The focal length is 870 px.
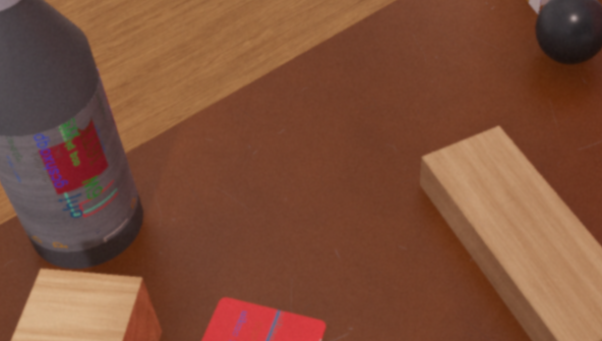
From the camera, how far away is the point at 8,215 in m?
1.547

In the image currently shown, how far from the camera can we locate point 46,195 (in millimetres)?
403

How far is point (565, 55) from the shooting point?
0.500 m

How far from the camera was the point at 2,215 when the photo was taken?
1.548 m

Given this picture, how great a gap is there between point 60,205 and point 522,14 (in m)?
0.313

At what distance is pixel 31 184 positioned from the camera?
397 mm

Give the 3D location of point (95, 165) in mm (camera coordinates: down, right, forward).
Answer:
(-2, -93, 404)

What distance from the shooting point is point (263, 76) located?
1.740 ft

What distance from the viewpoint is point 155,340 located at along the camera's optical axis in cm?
41.1

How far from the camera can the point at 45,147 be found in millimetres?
380

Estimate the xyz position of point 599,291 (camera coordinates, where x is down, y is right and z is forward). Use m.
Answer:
(0.055, 0.135, 0.391)

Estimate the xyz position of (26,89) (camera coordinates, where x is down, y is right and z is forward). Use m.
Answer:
(-0.033, -0.110, 0.358)

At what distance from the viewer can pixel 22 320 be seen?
1.234 feet
